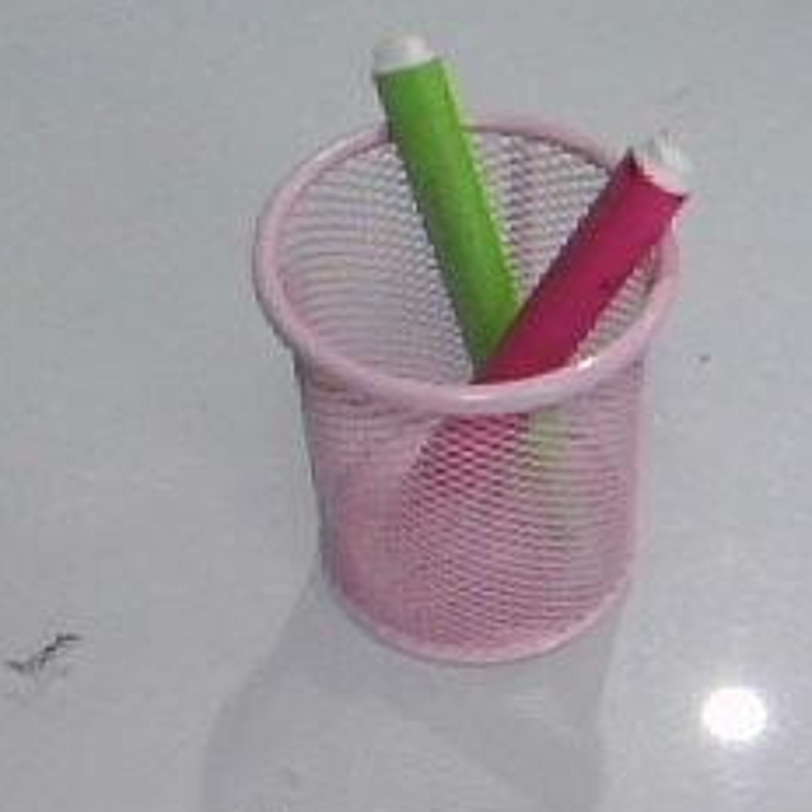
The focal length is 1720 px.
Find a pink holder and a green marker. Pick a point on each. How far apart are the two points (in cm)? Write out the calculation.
Pink holder: pixel (481, 502), depth ≈ 37.3 cm
Green marker: pixel (411, 71), depth ≈ 35.1 cm
Offset across the image ≈ 8.6 cm
Depth offset = 37.3 - 35.1 = 2.2 cm
Straight-line distance = √(offset across the image² + depth offset²) = √(8.6² + 2.2²) = 8.9 cm
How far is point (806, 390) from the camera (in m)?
0.480
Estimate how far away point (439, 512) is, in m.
0.375
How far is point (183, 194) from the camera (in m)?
0.514
